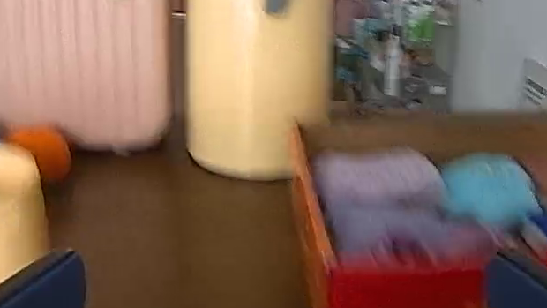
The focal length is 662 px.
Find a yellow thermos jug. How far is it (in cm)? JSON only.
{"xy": [257, 32], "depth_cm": 57.6}
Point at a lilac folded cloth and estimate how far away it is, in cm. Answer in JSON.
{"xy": [376, 177], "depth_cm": 52.6}
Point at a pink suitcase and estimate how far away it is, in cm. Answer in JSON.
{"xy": [23, 23], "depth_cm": 58.5}
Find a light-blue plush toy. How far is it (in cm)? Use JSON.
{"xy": [490, 190], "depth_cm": 52.6}
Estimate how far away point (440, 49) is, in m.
2.302
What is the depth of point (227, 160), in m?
0.615
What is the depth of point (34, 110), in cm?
61.3
